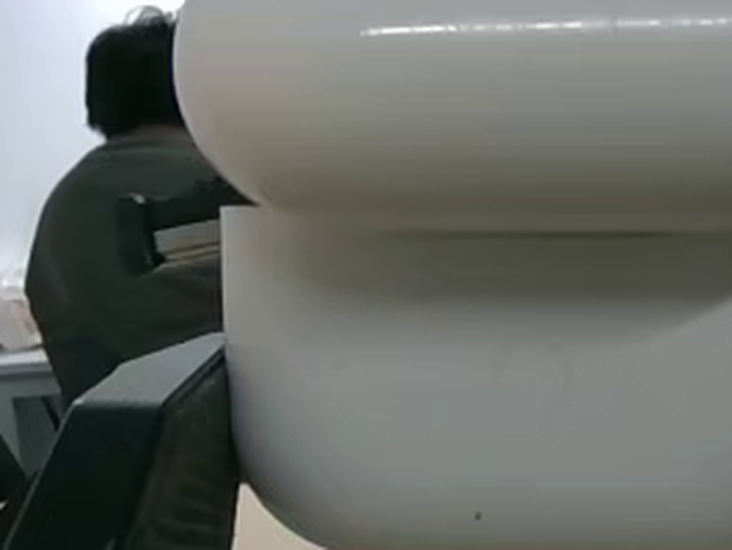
Does the spot at (452, 9) sit beyond the 4.9 centimeters mark from the camera? (Y/N)
Y.

How far into the scene is the spot at (262, 444), counting from the camera?
8.9 centimeters.

How far does the spot at (323, 119) sit from the spot at (452, 9)?
1.1 centimeters.

Depth to the spot at (620, 152), please.
7.1 centimeters.

